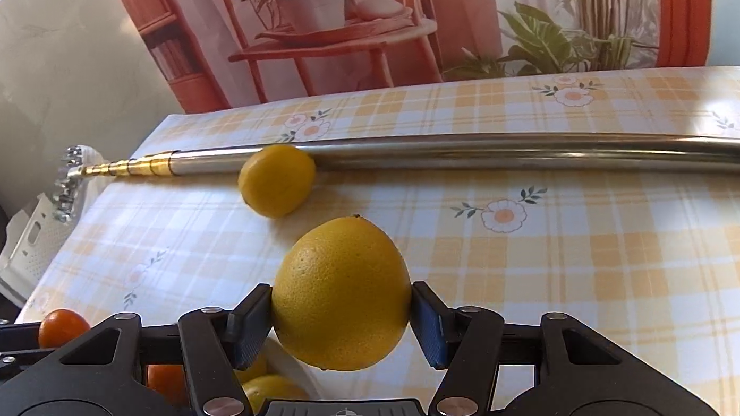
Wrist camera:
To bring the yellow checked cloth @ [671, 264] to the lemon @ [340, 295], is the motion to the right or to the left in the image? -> left
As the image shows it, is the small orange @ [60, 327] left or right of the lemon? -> left
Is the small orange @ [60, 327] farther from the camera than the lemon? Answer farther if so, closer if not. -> farther
